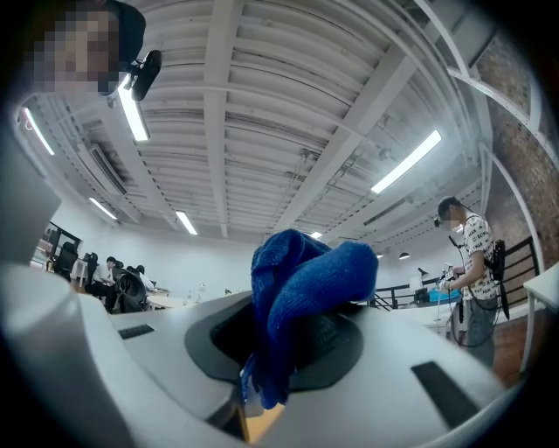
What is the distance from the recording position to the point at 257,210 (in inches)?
126.38

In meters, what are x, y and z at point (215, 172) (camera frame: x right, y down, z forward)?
(-0.994, -0.787, 1.885)

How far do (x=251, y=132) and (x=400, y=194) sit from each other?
2863 mm

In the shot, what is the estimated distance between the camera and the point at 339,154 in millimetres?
1491

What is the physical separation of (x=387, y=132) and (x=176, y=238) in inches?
208.23

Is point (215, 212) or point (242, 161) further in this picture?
point (215, 212)

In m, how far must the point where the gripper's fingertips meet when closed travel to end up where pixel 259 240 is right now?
4.186

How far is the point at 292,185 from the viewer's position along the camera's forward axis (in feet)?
8.032

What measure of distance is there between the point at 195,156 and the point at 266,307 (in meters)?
2.464

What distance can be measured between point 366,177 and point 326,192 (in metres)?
0.833

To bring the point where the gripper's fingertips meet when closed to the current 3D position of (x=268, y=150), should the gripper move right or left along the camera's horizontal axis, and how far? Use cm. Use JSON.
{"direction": "left", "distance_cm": 14.0}

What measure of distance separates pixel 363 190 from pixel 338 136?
4.973ft

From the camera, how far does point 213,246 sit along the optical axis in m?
3.665

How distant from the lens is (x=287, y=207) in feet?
9.836

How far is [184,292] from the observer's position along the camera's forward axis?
2851 millimetres

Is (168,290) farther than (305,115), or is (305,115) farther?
(168,290)

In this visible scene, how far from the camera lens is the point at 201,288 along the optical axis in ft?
6.297

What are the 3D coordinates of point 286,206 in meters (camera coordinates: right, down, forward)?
(0.192, -0.395, 3.055)

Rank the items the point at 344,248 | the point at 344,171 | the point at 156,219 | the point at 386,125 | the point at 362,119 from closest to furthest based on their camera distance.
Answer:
the point at 344,248
the point at 362,119
the point at 386,125
the point at 344,171
the point at 156,219

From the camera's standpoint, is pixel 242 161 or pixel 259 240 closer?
pixel 242 161

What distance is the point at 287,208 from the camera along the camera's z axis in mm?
2996

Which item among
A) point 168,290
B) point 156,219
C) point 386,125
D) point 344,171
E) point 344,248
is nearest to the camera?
point 344,248

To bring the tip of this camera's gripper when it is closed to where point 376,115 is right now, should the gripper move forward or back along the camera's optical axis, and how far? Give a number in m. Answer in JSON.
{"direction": "forward", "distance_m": 0.846}

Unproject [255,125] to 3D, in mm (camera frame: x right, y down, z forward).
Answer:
(-291, -1221, 1425)

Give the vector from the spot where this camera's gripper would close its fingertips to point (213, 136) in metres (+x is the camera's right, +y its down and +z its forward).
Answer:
(-0.789, -1.116, 1.243)

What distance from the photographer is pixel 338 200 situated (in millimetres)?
2833

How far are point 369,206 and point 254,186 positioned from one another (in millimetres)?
2630
